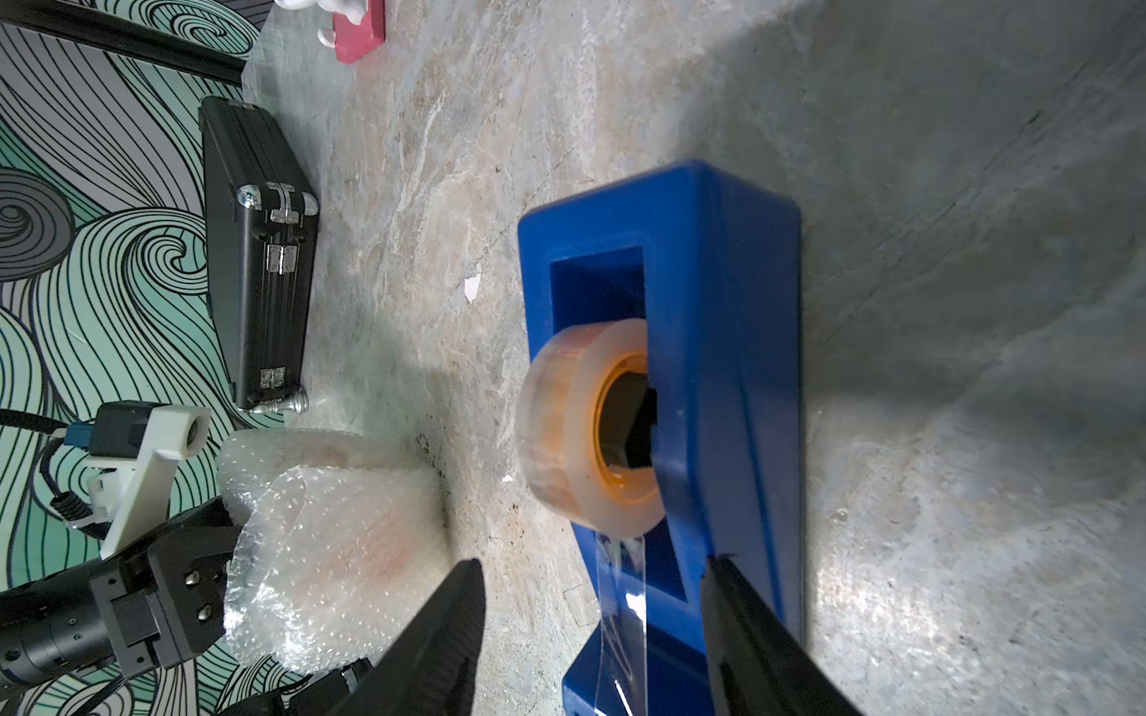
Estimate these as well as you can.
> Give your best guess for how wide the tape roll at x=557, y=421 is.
27 millimeters or so.
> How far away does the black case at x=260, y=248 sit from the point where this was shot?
Roughly 399 millimeters from the viewpoint.
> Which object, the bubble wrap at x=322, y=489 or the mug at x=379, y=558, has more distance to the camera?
The mug is further away.
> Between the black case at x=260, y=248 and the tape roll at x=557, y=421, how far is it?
It's about 456 millimeters.
